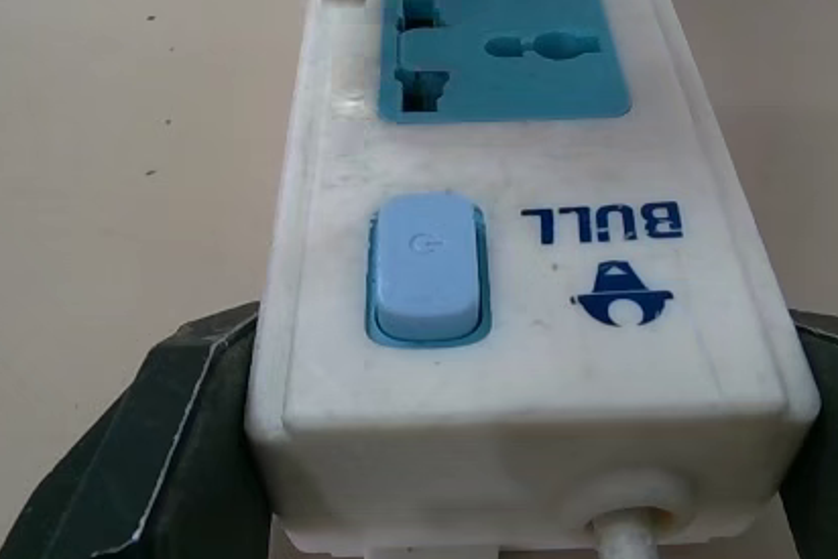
Taking depth into account, the socket at 507,51 and the switch at 424,265 are 4 centimeters apart.
Of the two, the power strip at 511,202 and the socket at 507,51, the farther is the socket.
